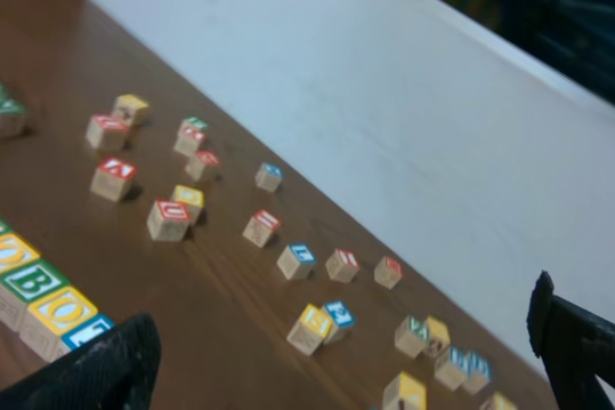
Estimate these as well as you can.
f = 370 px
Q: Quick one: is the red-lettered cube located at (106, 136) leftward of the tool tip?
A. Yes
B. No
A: A
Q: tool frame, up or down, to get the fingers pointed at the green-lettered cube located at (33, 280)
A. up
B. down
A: B
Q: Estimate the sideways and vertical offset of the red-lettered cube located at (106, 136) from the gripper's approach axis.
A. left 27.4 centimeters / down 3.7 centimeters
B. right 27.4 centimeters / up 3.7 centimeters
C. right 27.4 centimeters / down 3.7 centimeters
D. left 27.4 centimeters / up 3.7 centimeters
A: A
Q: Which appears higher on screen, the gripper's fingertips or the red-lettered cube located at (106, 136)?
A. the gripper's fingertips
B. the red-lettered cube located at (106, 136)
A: B
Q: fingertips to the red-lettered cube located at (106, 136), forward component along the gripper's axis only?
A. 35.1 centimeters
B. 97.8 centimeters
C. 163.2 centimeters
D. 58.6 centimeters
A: A
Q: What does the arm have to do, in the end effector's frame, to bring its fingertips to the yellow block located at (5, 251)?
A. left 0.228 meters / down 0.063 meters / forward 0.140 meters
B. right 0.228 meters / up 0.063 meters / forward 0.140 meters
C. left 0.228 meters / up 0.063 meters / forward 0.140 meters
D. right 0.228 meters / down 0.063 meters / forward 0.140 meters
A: A
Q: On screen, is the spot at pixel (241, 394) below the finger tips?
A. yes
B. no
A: A
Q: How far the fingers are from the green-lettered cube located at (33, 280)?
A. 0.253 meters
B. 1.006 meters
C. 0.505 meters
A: A
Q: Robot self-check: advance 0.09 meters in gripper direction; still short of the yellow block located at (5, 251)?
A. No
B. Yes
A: B
